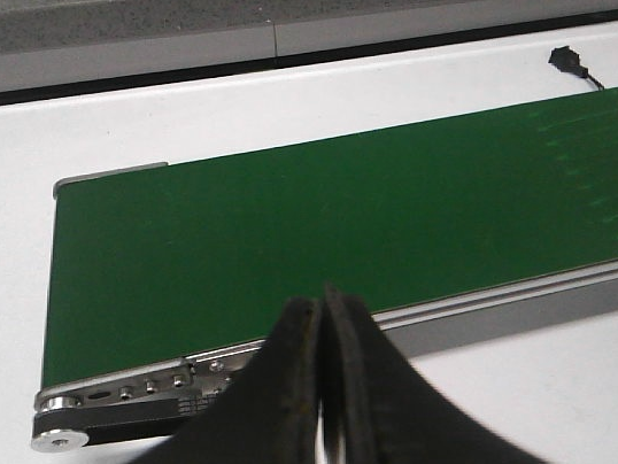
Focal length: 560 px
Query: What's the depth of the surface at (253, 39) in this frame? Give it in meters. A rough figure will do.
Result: 0.56 meters.
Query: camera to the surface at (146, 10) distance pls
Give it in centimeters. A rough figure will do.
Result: 51 centimeters.
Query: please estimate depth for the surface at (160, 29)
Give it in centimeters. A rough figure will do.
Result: 53 centimeters.
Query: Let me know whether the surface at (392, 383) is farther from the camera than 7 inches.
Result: No.
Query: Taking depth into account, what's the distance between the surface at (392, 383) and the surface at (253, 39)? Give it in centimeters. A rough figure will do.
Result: 53 centimeters.
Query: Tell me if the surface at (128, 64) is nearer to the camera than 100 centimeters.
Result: Yes.
